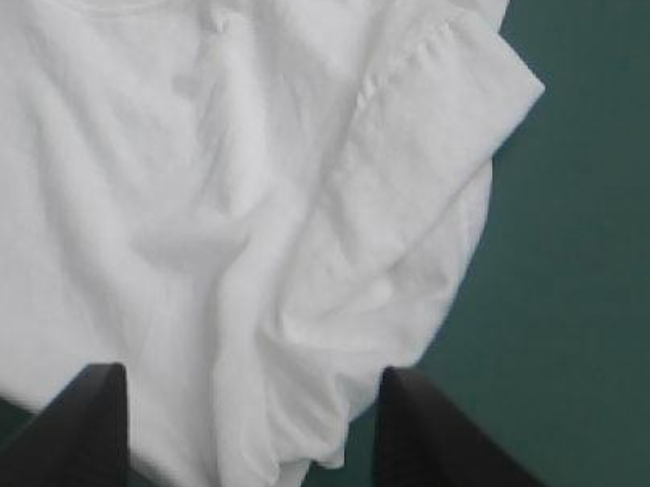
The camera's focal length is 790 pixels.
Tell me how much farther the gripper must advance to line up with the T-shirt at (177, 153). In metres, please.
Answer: about 0.227 meters
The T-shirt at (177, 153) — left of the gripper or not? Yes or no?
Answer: yes
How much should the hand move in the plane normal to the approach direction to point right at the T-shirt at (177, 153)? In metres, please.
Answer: 0.030 meters left, 0.024 meters down
